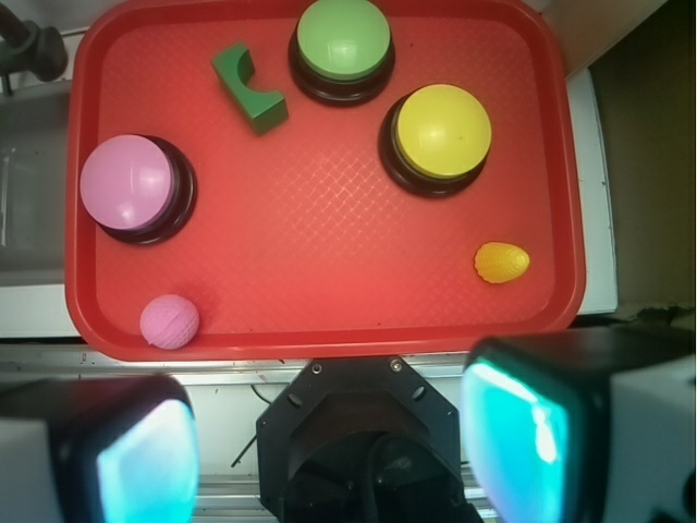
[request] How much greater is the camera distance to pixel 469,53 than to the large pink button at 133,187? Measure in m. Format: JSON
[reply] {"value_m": 0.068}
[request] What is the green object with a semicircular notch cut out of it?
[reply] An arch-shaped toy block
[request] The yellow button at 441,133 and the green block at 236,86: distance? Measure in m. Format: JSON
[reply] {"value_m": 0.170}
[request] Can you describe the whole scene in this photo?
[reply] A tray seen from above holds three domed push buttons, a block with a curved cutout, a textured ball and a small ridged toy-like piece. Dark gripper parts with glowing bluish pads reach in from the bottom of the view.
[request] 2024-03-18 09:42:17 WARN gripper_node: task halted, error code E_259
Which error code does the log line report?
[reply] E_259
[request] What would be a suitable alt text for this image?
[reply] A robot gripper faces a tray of colorful buttons and small objects.
